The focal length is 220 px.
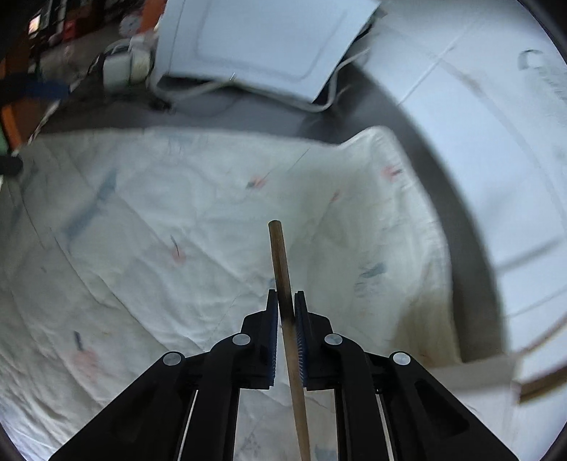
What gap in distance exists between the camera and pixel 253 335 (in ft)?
0.271

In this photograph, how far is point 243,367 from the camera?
0.066m

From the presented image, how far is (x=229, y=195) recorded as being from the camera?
201 millimetres

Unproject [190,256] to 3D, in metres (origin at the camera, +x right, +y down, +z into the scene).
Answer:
(-0.071, 0.019, 0.159)

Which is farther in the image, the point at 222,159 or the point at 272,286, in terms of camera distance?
the point at 222,159

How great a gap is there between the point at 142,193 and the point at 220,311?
0.122m

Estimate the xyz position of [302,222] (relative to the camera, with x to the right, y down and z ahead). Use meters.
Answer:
(0.018, -0.008, 0.220)

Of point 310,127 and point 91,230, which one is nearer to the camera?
point 91,230

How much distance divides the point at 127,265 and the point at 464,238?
313mm

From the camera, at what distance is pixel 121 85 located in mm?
228

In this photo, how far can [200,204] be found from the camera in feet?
0.607

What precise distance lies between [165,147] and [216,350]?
8.26 inches

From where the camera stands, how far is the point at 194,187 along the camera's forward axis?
190 millimetres

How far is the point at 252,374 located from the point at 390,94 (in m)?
0.402

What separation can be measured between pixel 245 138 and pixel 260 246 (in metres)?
0.142

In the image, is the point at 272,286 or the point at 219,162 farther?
the point at 219,162

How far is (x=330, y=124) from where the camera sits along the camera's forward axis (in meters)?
0.388

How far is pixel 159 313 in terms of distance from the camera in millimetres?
130

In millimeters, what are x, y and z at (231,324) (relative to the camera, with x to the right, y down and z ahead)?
(-37, 67, 148)

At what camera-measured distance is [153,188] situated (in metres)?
0.173

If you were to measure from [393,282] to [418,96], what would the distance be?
270 millimetres

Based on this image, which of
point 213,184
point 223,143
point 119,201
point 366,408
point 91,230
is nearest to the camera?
point 366,408

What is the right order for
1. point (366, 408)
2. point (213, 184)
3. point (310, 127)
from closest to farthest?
point (366, 408) → point (213, 184) → point (310, 127)
